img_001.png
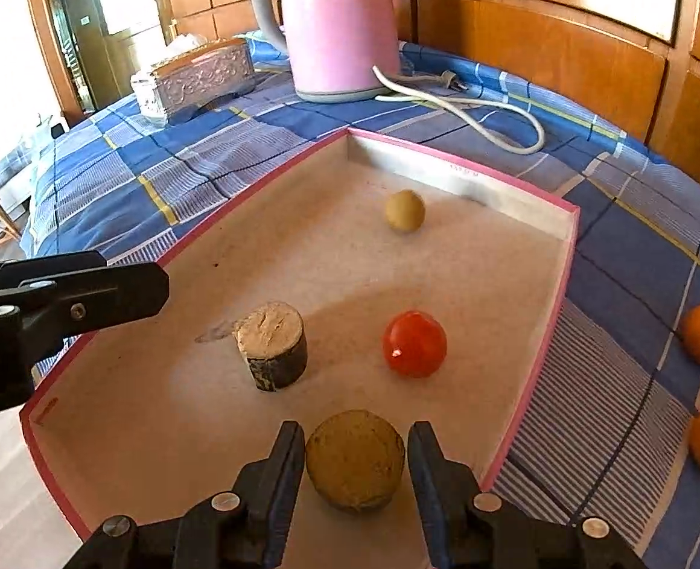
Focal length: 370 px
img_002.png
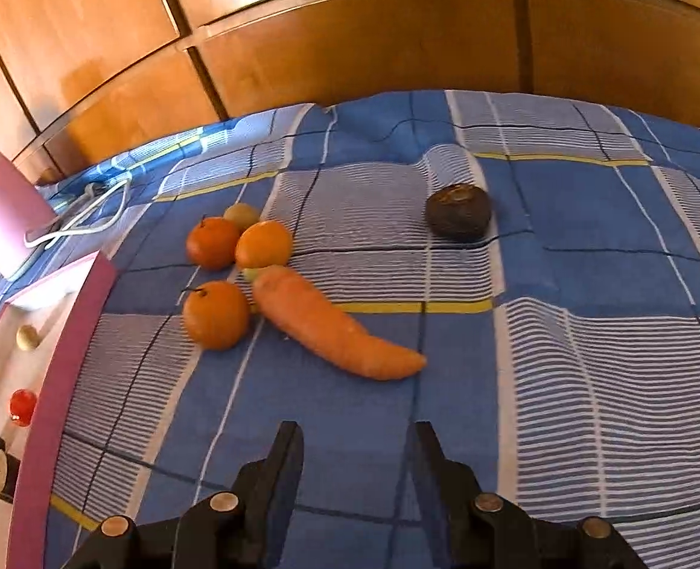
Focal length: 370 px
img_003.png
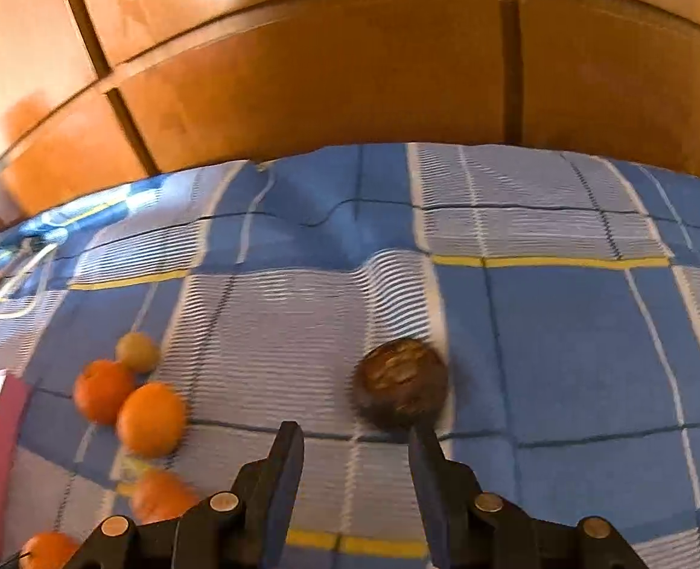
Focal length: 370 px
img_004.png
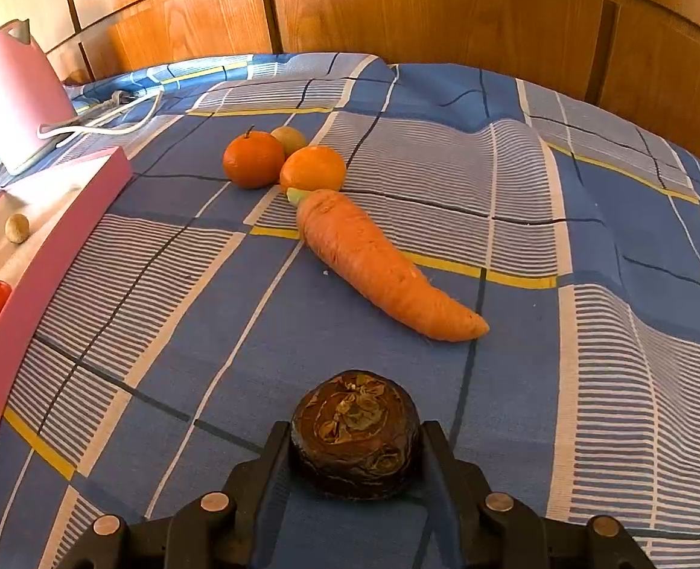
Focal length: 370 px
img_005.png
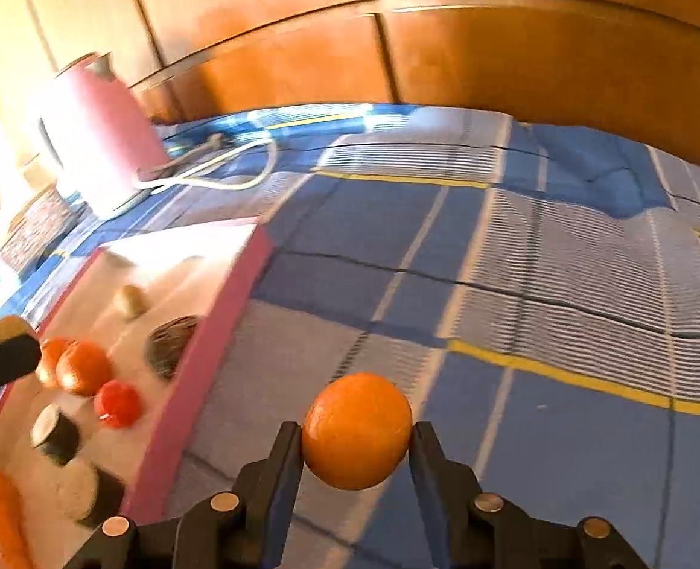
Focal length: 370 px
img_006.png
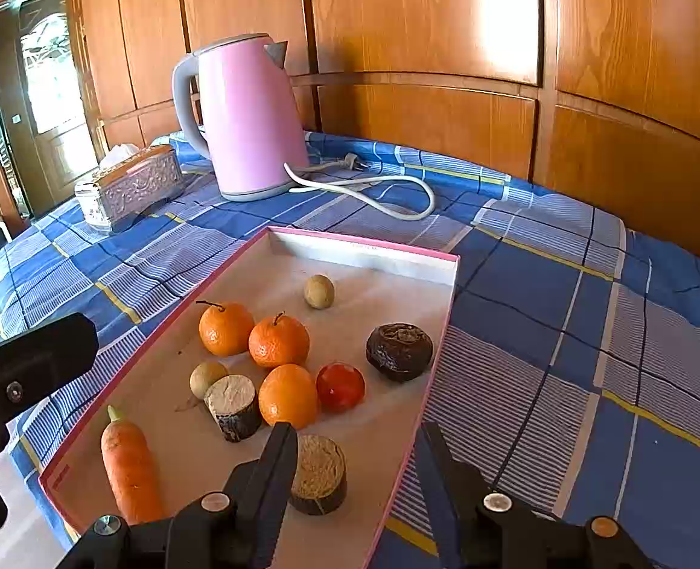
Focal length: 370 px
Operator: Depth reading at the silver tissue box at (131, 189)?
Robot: Looks like 51.7 centimetres.
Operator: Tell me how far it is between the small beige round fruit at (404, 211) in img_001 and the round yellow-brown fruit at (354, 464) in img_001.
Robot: Approximately 15.1 centimetres.
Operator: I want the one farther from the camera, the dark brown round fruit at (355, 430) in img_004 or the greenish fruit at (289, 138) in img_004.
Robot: The greenish fruit, by depth.
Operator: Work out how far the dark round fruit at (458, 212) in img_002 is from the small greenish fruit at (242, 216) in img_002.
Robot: approx 15.7 centimetres
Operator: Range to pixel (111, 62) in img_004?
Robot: Close to 44.8 centimetres.
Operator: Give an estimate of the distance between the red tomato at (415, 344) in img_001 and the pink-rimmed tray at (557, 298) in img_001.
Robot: Looks like 7.6 centimetres.
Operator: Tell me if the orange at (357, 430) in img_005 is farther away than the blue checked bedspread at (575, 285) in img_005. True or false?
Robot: False.
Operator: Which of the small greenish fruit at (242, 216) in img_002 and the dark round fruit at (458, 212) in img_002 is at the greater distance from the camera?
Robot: The small greenish fruit is further.
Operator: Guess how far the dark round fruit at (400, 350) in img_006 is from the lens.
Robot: 22.6 centimetres or so.
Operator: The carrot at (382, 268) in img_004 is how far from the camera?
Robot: Around 15.1 centimetres.
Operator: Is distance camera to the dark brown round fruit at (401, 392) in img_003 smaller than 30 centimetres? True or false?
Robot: True.
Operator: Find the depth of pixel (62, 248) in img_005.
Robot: I'd say 46.0 centimetres.
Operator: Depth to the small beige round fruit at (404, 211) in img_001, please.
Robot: Maybe 21.9 centimetres.
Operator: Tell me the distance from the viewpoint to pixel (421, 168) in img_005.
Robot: Somewhere near 31.9 centimetres.
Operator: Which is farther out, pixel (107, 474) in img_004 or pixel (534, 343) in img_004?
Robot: Pixel (534, 343) in img_004, by depth.
